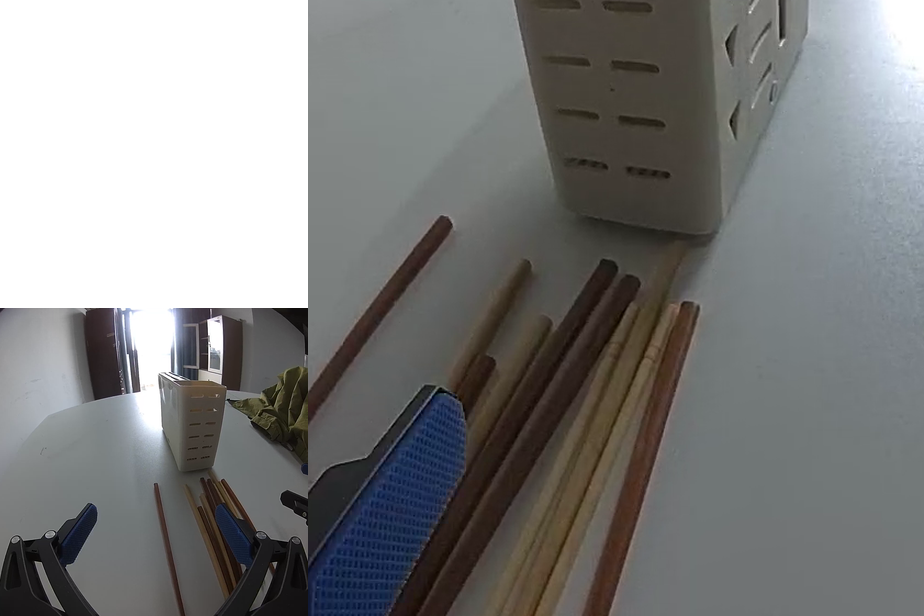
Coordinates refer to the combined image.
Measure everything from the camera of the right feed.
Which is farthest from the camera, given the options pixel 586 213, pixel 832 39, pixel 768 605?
pixel 832 39

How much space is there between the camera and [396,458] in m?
0.095

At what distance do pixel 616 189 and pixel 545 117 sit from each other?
0.040m

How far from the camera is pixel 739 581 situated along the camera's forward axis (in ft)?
0.603

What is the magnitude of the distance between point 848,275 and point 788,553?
11.7 cm

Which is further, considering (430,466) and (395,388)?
(395,388)

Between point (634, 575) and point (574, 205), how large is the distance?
15.4 cm

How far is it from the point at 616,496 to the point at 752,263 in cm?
11.1

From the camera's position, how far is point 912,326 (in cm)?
23.1

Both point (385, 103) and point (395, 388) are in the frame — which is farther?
point (385, 103)

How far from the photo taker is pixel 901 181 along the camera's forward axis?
0.284m

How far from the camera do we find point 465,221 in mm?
312

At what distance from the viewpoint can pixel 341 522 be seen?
81 millimetres

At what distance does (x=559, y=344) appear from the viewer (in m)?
0.249

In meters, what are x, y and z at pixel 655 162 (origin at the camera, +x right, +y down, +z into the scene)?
(0.014, -0.054, 0.248)

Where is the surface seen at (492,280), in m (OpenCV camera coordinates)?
(-0.053, -0.011, 0.284)

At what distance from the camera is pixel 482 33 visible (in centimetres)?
45.6
